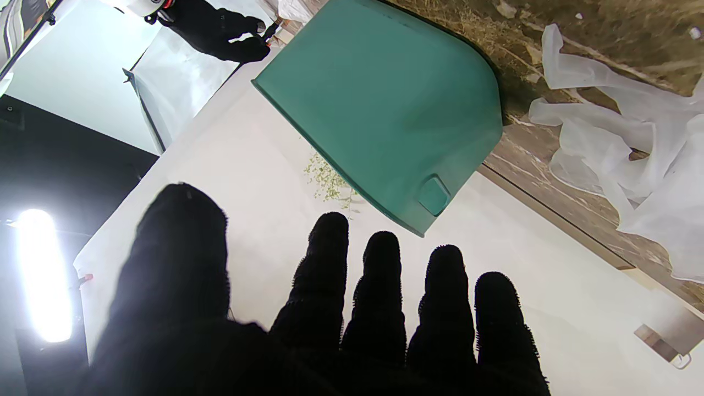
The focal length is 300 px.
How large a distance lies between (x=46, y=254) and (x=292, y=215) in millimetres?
2121

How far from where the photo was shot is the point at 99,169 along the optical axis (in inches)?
105.14

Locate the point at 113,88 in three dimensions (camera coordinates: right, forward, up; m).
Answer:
(-1.776, 2.166, 0.836)

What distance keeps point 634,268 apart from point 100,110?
10.223 feet

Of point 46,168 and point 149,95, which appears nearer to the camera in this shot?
point 149,95

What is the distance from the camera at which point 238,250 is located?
30.99 inches

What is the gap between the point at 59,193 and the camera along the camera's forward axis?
96.26 inches

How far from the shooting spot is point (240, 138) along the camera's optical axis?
95.4 cm

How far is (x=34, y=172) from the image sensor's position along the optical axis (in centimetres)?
235.3

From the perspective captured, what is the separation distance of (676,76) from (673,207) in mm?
80

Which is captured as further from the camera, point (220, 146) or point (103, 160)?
point (103, 160)

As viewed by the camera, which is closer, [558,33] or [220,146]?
[558,33]

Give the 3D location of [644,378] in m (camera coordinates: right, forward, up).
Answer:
(0.374, 0.382, -0.228)

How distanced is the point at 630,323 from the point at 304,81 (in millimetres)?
527

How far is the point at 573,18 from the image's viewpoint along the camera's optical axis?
0.154m

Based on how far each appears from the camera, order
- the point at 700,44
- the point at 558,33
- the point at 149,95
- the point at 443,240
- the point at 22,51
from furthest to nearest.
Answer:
the point at 149,95, the point at 22,51, the point at 443,240, the point at 558,33, the point at 700,44

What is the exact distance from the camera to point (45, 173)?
239.9 cm

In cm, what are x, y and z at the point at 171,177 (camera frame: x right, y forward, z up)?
(-64.5, 104.3, 8.8)

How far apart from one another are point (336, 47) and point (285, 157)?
1.880 feet

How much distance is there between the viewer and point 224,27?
423mm

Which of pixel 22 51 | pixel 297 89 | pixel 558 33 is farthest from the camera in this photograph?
pixel 22 51

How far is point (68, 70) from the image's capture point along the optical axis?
1.984 m

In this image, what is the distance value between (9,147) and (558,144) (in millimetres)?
3511
